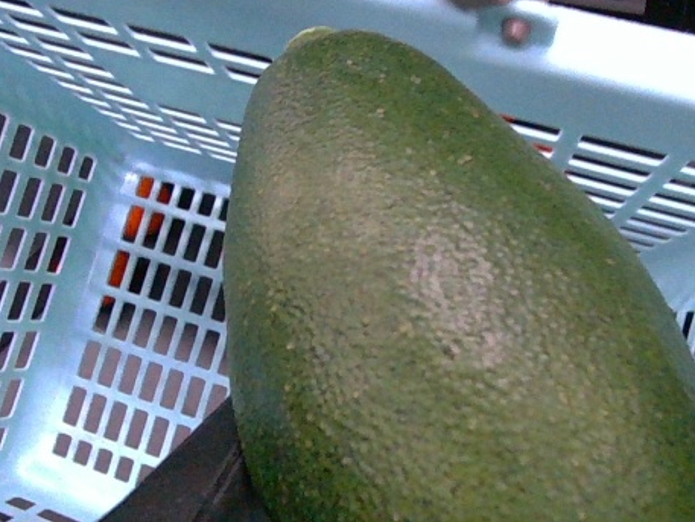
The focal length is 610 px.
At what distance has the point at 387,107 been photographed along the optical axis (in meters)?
0.076

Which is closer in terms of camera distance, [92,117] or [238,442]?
[238,442]

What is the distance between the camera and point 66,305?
373mm

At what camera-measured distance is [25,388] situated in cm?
36.6

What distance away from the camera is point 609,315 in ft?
0.207

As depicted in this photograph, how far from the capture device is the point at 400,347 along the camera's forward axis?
2.39 inches

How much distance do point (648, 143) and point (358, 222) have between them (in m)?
0.120

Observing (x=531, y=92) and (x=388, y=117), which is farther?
(x=531, y=92)

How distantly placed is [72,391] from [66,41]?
0.231 meters

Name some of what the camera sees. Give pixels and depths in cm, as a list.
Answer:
- basket [63, 160]: 35.1 cm
- avocado [458, 312]: 6.1 cm

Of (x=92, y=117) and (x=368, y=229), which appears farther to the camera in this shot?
(x=92, y=117)

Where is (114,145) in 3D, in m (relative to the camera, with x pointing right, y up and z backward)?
(-0.133, 0.067, -0.356)

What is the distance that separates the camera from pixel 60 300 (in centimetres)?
36.9

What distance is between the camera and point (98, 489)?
36.9cm

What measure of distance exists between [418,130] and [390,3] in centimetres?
8.1

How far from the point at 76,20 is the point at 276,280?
17.7 centimetres

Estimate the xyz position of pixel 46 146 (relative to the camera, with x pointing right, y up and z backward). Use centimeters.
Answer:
(-16.1, 6.2, -33.4)

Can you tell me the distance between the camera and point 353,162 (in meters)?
0.071
